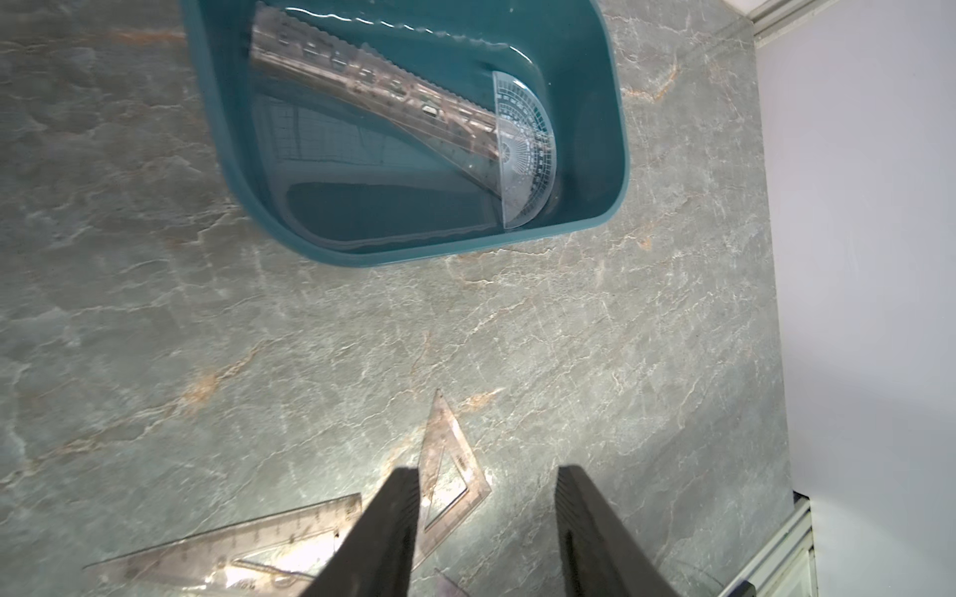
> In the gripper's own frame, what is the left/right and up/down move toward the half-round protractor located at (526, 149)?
Right by 36 mm, up by 63 mm
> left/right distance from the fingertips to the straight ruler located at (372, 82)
Left by 67 mm
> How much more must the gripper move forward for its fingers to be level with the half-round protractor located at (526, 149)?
226 mm
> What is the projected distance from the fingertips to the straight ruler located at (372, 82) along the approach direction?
178 mm
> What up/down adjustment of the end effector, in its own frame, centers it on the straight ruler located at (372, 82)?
Up by 104 mm
